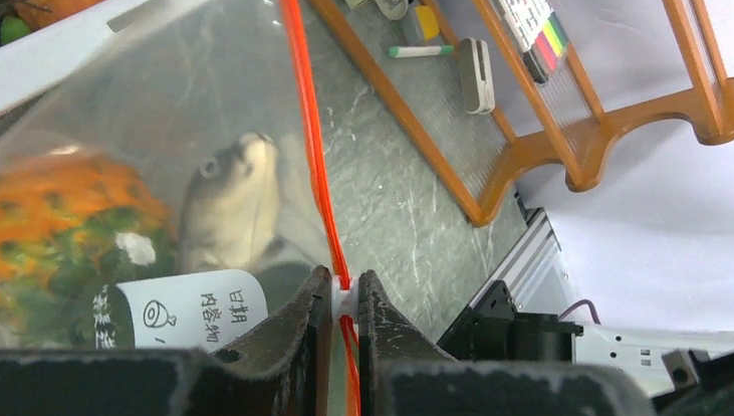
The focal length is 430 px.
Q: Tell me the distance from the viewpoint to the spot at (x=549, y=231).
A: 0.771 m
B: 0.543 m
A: A: 0.771 m
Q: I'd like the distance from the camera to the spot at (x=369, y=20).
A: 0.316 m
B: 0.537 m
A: B: 0.537 m
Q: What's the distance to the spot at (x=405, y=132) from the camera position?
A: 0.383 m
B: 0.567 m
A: B: 0.567 m
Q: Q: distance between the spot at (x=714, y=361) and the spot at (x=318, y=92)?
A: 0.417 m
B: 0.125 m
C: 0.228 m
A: A: 0.417 m
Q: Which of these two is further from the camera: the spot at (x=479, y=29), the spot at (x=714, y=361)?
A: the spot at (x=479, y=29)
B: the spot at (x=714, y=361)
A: A: the spot at (x=479, y=29)
